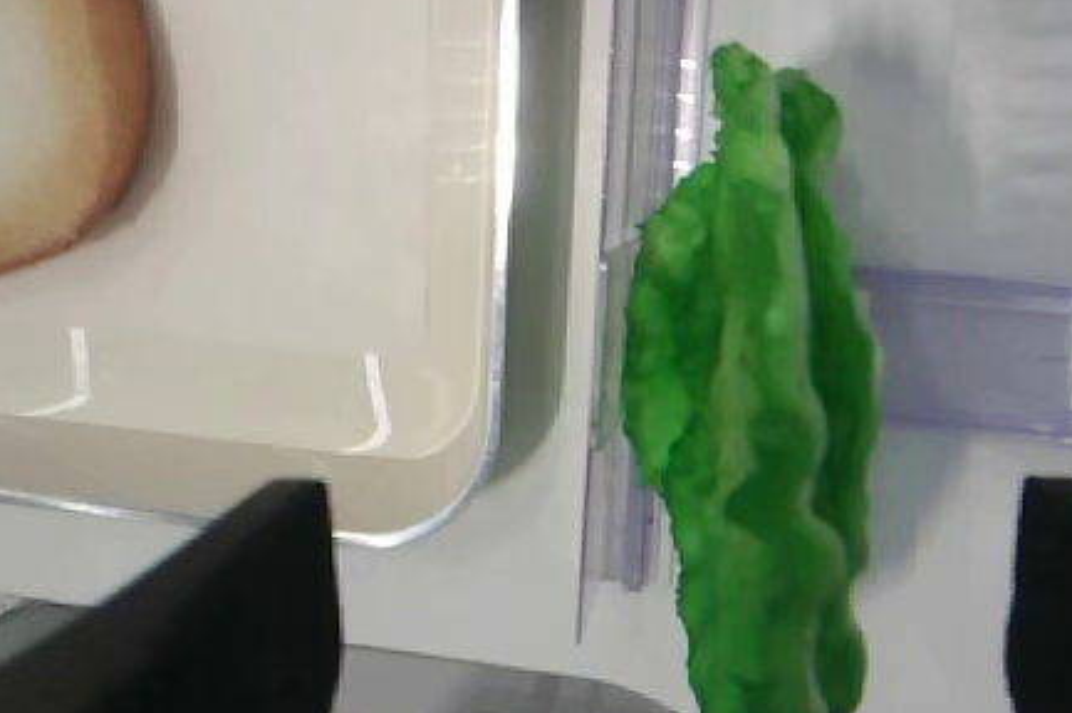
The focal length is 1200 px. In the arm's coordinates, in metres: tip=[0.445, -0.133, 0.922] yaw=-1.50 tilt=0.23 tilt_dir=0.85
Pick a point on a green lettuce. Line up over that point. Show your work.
Green lettuce: pixel (758, 424)
Going straight down, the gripper lands at: (694, 494)
Error right in the picture ≈ 0.008 m
Error up in the picture ≈ 0.009 m
Picture right, in the arm's axes = (cos(yaw), sin(yaw)) = (cos(-1.50), sin(-1.50)) = (0.071, -0.997)
Picture up, in the arm's axes = (-sin(yaw), cos(yaw)) = (0.997, 0.071)
Move = error right · picture right + error up · picture up = 0.008 · (0.071, -0.997) + 0.009 · (0.997, 0.071) = (0.010, -0.007) m
New position = tip + move = (0.445, -0.133) + (0.010, -0.007) = (0.455, -0.140) m
Length of the move = √(0.010² + (-0.007)²) = 0.012 m
Lined up before moving (within 0.02 m)? 0.012 < 0.02, so yes
